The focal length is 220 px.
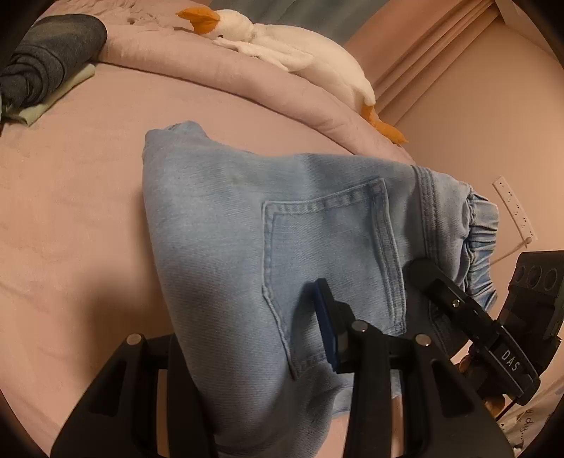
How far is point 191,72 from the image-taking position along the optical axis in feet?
0.97

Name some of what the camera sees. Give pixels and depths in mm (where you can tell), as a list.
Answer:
- light blue denim pants (247, 218): 101 mm
- wall power strip (515, 208)

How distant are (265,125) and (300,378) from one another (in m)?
0.38

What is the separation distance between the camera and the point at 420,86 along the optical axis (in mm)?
1074

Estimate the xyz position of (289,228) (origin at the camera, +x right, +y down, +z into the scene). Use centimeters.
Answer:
(0.3, -0.1, 11.7)

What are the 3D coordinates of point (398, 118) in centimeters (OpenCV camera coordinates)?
(85.2, -83.3, 129.4)

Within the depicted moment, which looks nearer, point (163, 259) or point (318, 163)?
point (163, 259)

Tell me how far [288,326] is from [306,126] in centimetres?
46.5

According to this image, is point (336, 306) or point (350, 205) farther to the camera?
point (350, 205)

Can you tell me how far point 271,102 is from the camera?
394mm

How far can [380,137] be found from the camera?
619 millimetres

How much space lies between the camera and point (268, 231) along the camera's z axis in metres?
0.11

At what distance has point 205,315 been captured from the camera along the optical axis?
6.9 cm

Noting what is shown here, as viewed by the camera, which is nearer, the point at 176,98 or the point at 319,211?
the point at 319,211

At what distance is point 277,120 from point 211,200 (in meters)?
0.37

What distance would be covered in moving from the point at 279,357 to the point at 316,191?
9.4 centimetres

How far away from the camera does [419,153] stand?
3.890 feet

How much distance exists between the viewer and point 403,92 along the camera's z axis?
3.772 feet
